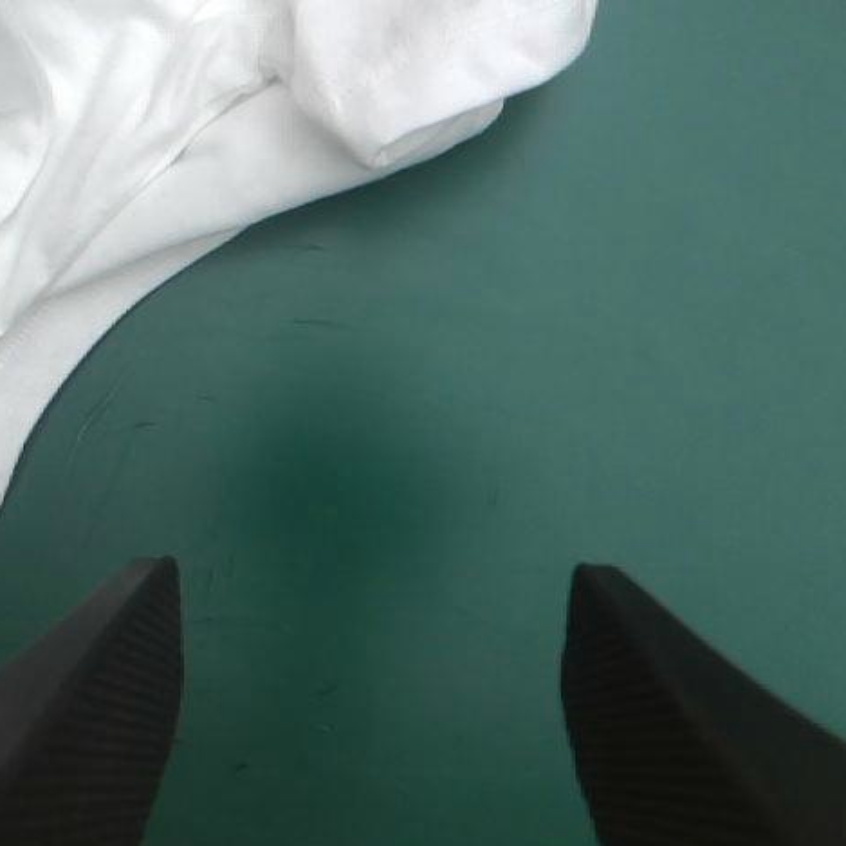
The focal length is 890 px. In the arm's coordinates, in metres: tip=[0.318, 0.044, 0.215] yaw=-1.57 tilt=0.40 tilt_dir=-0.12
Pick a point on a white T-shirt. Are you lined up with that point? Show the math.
White T-shirt: pixel (11, 163)
Going straight down, the gripper lands at: (343, 517)
Error right in the image: about -0.092 m
Error up in the image: about 0.096 m
Image right, in the arm's axes = (cos(yaw), sin(yaw)) = (cos(-1.57), sin(-1.57)) = (0.001, -1.000)
Image up, in the arm's axes = (-sin(yaw), cos(yaw)) = (1.000, 0.001)
Move = error right * image right + error up * image up = -0.092 * (0.001, -1.000) + 0.096 * (1.000, 0.001) = (0.096, 0.092) m
New position = tip + move = (0.318, 0.044) + (0.096, 0.092) = (0.414, 0.136) m
Length of the move = sqrt(0.096^2 + 0.092^2) = 0.133 m
Lined up (within 0.02 m)? 0.133 >= 0.02, so no
